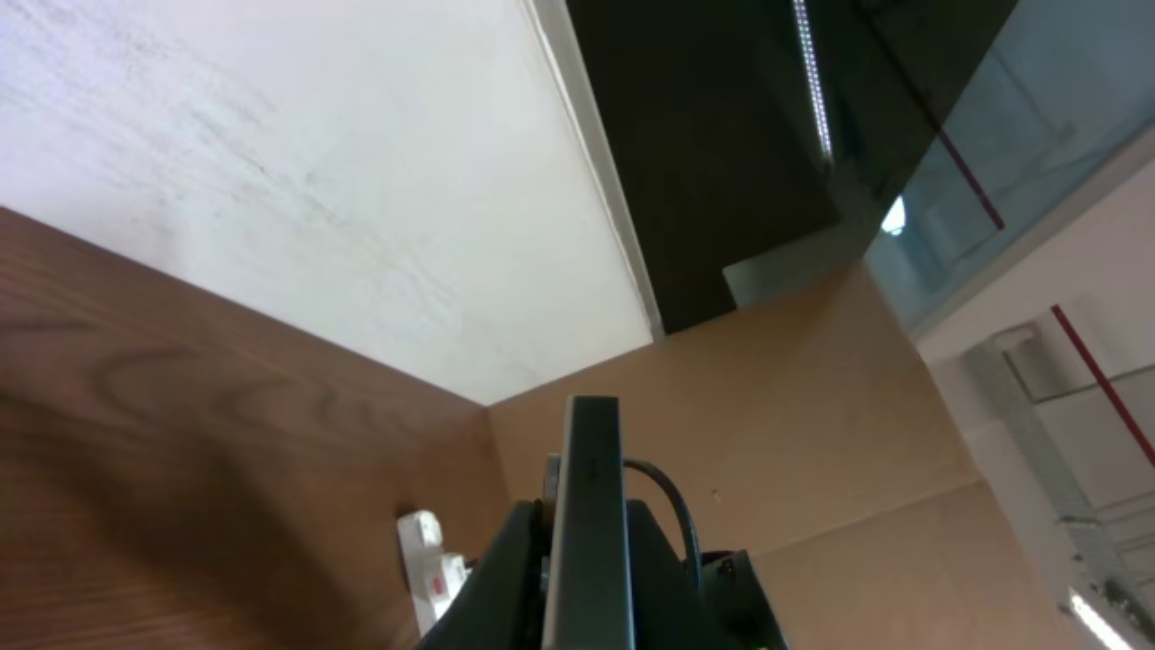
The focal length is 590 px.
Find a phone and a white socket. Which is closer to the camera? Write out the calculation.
Phone: pixel (591, 515), depth ≈ 8.1 cm
White socket: pixel (434, 553), depth ≈ 67.8 cm
Depths: 8.1 < 67.8
Closer to the camera: phone
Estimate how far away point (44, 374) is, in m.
0.36
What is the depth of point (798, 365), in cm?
102.7
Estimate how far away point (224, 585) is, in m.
0.43
